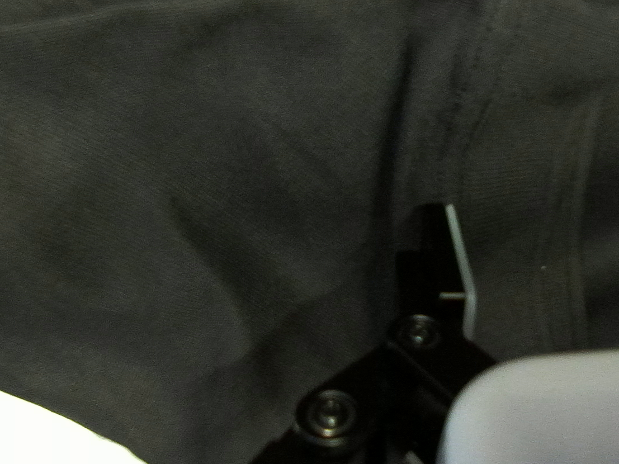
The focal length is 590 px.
The real-world distance between the point at <277, 350> and the point at <444, 396> is approximately 8.9 cm.
The 3D distance between the point at <319, 165> and the point at <133, 221> comes to 4.7 cm.
In this image, the depth of the point at <444, 396> is roughly 9.3 cm.
Measured from the camera, the point at <133, 221> is 14.8 cm away.
In this image, the depth of the point at <277, 350> is roughly 17.6 cm.
Measured from the camera, the point at <319, 165> is 14.4 cm away.
